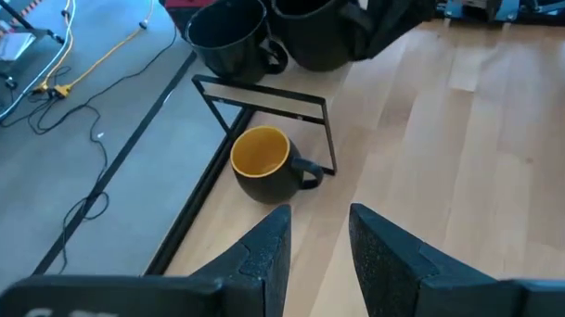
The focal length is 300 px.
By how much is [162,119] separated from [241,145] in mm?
1595

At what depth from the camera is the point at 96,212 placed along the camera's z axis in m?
1.604

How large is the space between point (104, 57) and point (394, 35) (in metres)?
2.574

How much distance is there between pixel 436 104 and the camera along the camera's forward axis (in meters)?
0.525

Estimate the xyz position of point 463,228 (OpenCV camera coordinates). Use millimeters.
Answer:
(254, 98, 409)

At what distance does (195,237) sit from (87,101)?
80.86 inches

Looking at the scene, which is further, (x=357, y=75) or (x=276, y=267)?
(x=357, y=75)

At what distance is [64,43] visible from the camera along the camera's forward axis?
244.0 cm

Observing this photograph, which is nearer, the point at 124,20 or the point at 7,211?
the point at 7,211

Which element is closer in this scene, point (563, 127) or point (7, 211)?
point (563, 127)

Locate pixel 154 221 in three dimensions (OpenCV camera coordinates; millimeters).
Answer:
(-638, 318, 1508)

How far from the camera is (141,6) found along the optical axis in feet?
8.603

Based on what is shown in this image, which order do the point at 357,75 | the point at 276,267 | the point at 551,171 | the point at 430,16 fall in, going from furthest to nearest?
1. the point at 357,75
2. the point at 551,171
3. the point at 430,16
4. the point at 276,267

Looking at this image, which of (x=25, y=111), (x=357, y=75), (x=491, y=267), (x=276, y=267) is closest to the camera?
(x=276, y=267)

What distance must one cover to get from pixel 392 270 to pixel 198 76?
419 millimetres

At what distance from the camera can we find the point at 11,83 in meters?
2.219

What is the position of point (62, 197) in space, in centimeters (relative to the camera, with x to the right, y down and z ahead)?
(-122.8, 22.1, 169.6)

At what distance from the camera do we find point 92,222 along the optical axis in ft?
5.180

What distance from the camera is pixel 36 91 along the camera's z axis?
7.476ft

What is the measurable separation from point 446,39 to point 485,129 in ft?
0.748

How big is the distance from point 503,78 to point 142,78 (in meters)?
2.129

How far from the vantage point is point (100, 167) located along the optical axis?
175.3 cm

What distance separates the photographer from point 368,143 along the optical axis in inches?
20.30
